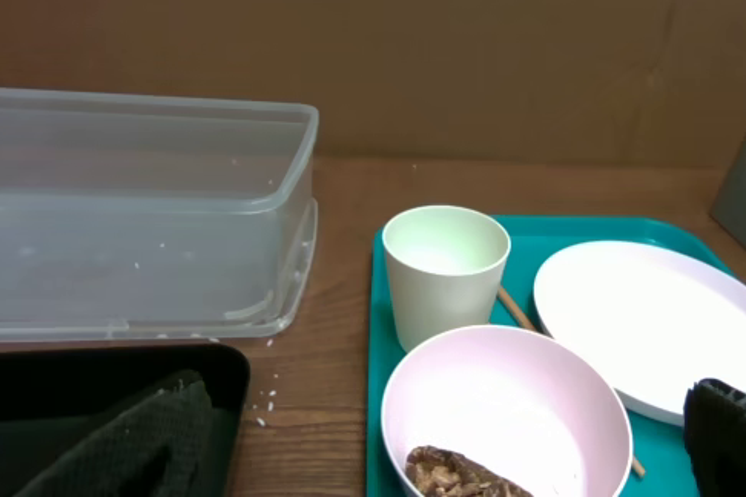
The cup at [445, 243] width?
6.6 centimeters
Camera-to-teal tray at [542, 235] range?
47.5 centimeters
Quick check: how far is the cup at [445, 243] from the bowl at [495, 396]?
10.2 centimeters
